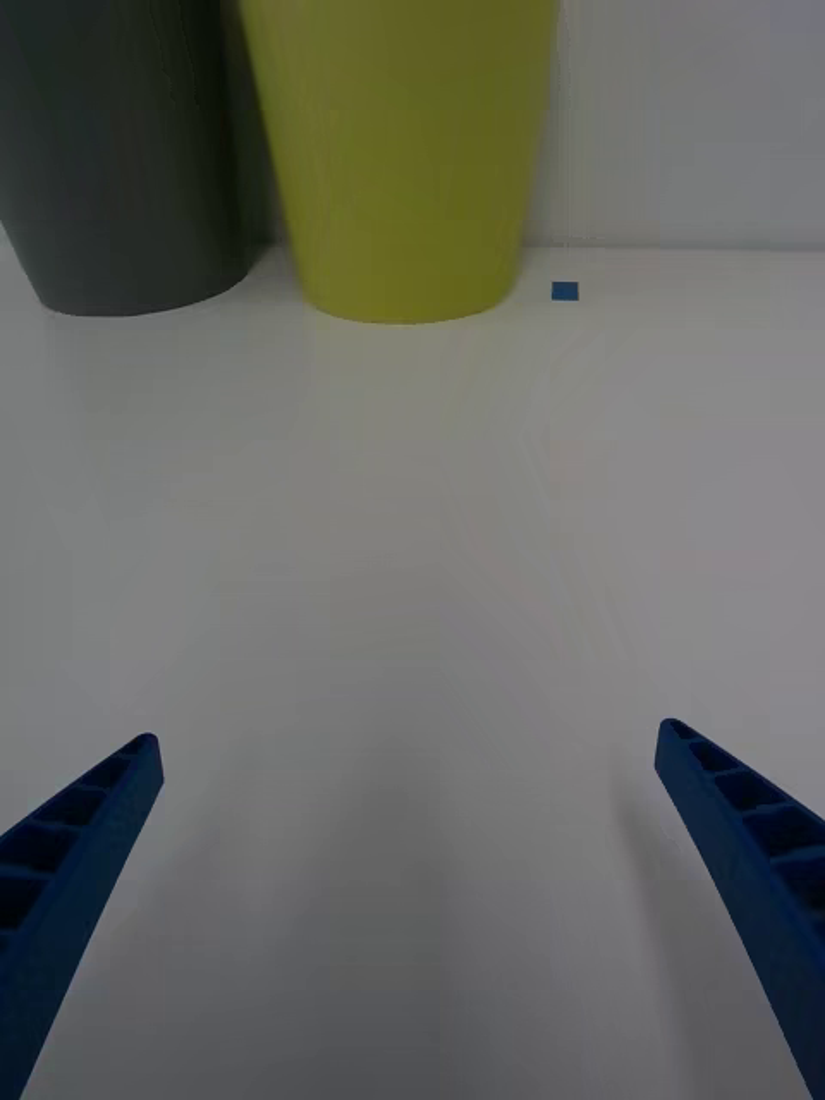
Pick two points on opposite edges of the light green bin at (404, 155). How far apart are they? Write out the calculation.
Real size ≈ 16.3 cm
Edge pixels: (274, 162), (535, 162)
Size in pixels = 535 - 274 = 261 px
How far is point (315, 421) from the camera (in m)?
0.34
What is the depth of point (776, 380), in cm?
36.8
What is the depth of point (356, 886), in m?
0.17
